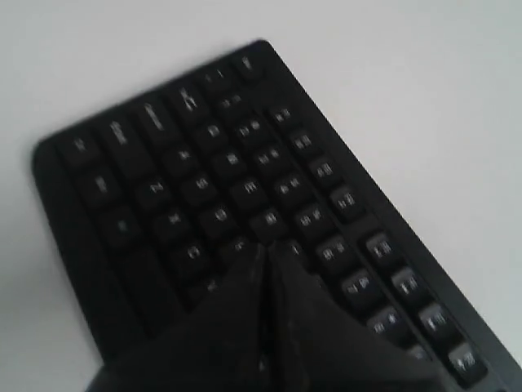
For alignment with the keyboard seen at 223,158, how should the TCP move across and up or down in its own frame? Measure in cm. Count left and up as positive.
Answer: [1.8, 1.5]
Along the approach direction, how far must the gripper still advance to reach the keyboard seen at 223,158? Measure in cm.
Answer: 8.7
